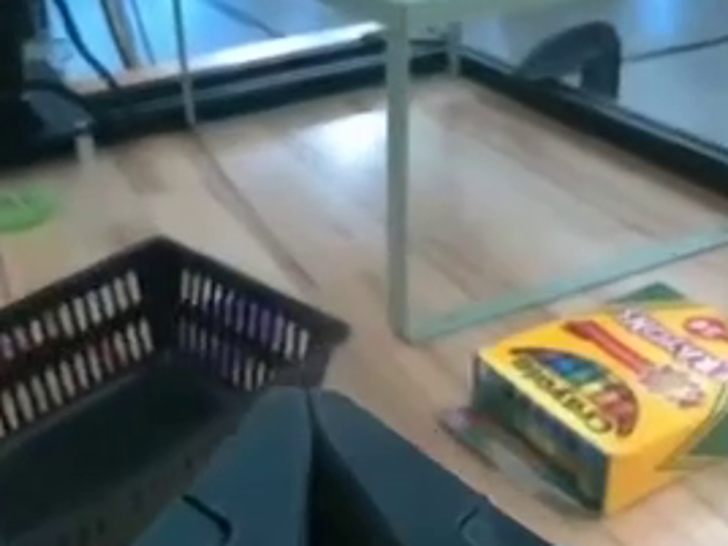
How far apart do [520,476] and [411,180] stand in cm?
26.6

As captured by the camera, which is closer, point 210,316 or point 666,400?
point 666,400

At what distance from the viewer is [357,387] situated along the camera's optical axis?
377 mm

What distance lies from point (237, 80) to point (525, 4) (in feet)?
1.220

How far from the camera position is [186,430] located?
35.0 cm

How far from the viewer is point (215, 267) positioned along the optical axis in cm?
36.5

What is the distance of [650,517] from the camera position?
314mm

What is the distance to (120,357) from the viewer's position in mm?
376

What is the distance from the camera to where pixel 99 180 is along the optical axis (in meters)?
0.575

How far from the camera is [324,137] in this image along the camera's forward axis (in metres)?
0.630

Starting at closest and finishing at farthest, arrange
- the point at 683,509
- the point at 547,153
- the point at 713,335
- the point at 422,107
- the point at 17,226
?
the point at 683,509
the point at 713,335
the point at 17,226
the point at 547,153
the point at 422,107

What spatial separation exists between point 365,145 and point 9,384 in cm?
33.8

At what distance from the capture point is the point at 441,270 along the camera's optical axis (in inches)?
18.30

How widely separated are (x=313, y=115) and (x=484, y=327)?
1.004 ft

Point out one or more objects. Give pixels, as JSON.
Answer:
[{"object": "black mesh tray", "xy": [85, 397]}]

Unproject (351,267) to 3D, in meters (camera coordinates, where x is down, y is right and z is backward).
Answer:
(-0.003, -0.008, -0.466)

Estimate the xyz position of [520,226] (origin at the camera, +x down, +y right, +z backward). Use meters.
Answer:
(-0.025, 0.083, -0.502)

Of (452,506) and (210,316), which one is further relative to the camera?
(210,316)
